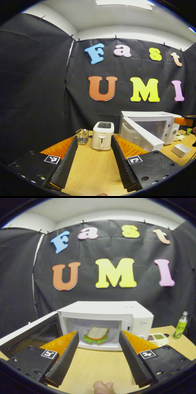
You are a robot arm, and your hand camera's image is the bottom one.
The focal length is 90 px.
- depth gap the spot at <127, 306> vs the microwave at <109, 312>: 87 mm.
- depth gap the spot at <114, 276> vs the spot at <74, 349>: 597 mm.
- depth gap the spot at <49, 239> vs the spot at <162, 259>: 161 mm.
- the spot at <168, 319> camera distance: 615 mm.
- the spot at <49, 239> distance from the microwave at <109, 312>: 1193 mm.
